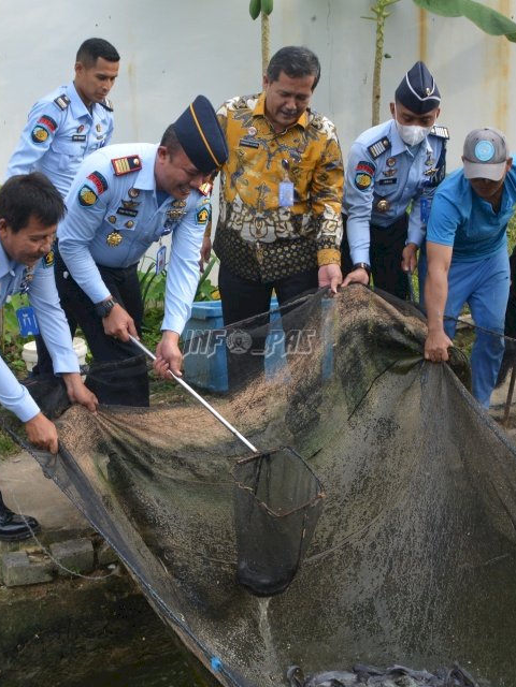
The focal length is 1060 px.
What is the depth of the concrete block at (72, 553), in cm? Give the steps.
Opposite edges: (50, 555), (95, 555)
Actual size ≈ 17.6 cm
Apparent size = 95 − 50 = 45 px
Depth = focal length × actual size ÷ apparent size = 1060 × 17.6 ÷ 45 = 414.6 cm
